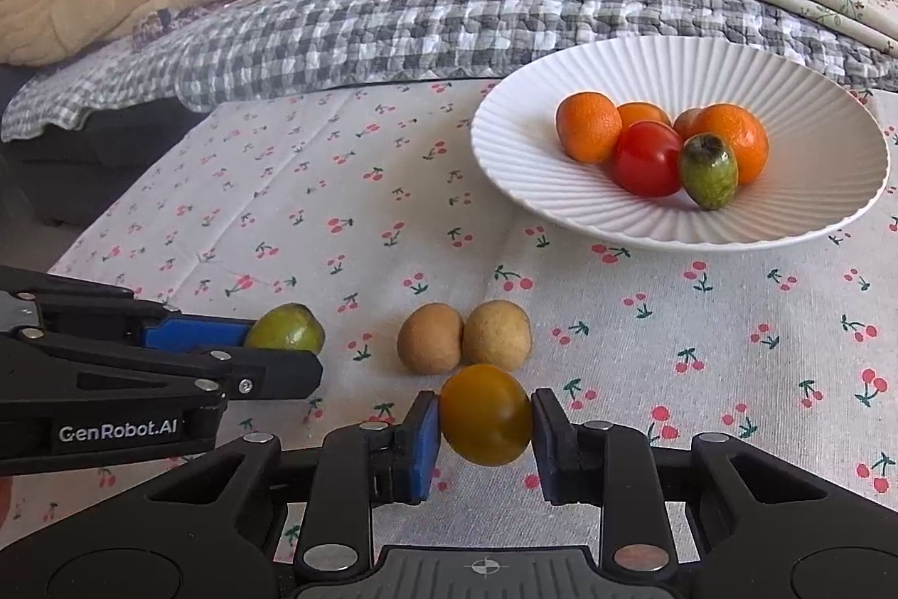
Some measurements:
Input: If this photo were rotated a quarter turn anticlockwise, which part would the plate near (827, 166) end up in, bottom or top?
Output: Top.
Input: For an arm entering from the right edge of the camera's view, which of the yellowish-brown round fruit near (429, 343) or the tomato near (646, 156) is first in line?
Output: The tomato.
Input: Which side of the yellowish-brown round fruit near (429, 343), right or left from the camera's view, is farther from the tomato near (646, 156) for a hand to reach in?
Output: Left.
Input: If only the right half of the picture were kept, would the smooth green oval fruit near (709, 169) be cropped out?
Output: No.
